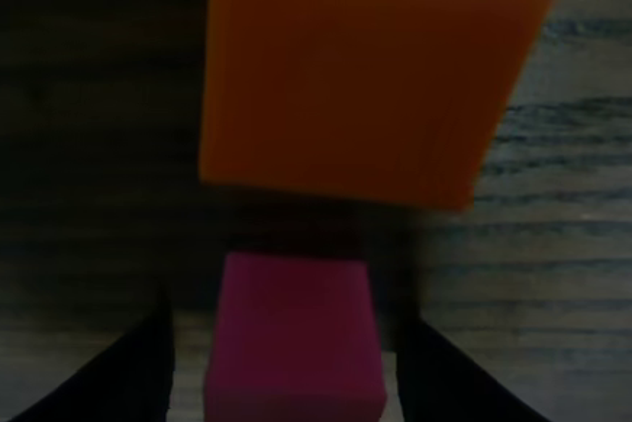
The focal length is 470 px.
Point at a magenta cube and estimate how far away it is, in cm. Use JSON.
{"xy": [293, 379], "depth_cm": 6.5}
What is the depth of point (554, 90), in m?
0.066
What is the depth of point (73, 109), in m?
0.070
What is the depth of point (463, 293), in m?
0.090
